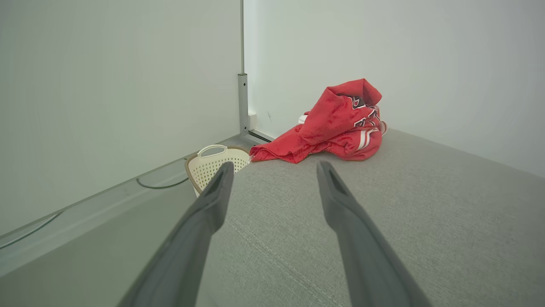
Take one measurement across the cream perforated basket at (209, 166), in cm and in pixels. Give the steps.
Real size ≈ 21.7 cm
Edge pixels: (189, 179), (239, 148)
Size in pixels = √((239 − 189)² + (179 − 148)²) = 59 px
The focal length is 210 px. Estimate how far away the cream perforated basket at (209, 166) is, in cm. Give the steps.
Depth = focal length × real size / size in pixels = 210 × 21.7 / 59 = 77.2 cm
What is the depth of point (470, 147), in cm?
57.8
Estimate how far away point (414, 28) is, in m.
0.576
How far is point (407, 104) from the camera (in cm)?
64.9
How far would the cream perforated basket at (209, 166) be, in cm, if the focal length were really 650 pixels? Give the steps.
Depth = focal length × real size / size in pixels = 650 × 21.7 / 59 = 239.1 cm
